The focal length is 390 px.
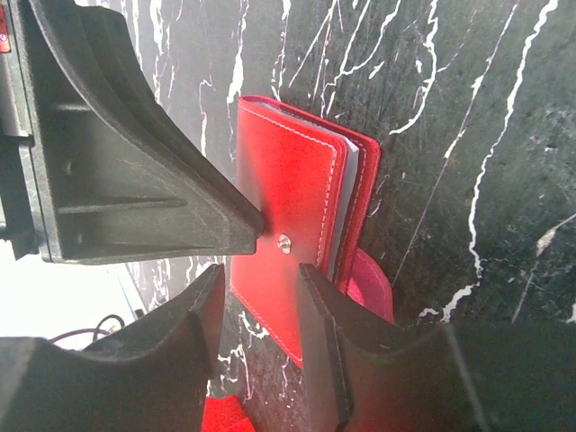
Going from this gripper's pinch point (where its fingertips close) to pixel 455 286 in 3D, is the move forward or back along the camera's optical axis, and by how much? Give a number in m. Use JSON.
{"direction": "back", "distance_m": 0.028}

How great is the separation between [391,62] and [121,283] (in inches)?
24.76

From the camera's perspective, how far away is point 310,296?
0.354 ft

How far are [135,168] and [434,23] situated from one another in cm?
11.4

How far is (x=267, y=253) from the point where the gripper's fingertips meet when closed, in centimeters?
2.9

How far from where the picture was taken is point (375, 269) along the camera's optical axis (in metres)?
0.143

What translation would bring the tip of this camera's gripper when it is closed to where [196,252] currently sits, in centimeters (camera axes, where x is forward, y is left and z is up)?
(1.5, 2.8, 0.5)

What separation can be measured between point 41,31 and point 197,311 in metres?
0.107

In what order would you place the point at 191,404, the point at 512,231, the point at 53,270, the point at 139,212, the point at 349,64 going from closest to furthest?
1. the point at 191,404
2. the point at 512,231
3. the point at 349,64
4. the point at 139,212
5. the point at 53,270

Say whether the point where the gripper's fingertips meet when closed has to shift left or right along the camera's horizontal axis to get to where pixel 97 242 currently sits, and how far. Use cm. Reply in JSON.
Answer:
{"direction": "left", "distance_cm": 7.0}

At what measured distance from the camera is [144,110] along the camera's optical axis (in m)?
0.163

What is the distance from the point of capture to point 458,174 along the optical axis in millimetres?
113

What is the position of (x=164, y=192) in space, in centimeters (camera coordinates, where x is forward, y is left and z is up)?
(15.6, 5.1, 1.0)

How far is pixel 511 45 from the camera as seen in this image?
0.313 feet

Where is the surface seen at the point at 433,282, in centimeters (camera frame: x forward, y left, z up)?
(12.6, -4.6, -2.1)

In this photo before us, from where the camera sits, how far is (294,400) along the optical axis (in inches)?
8.54

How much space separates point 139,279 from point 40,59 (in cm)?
42.4

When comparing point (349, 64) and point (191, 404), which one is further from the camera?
point (349, 64)

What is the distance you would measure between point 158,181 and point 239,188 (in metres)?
0.045

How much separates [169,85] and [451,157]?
0.230 meters

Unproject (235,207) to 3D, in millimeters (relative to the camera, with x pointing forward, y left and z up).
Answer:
(164, 22, 4)

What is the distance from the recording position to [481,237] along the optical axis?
11.0cm

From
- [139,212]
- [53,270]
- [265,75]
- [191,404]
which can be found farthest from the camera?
[53,270]

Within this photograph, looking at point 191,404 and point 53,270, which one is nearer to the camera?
point 191,404

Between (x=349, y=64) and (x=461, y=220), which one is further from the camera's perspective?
(x=349, y=64)

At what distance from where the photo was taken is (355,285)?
0.490 ft

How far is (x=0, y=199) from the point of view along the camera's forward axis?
136 millimetres
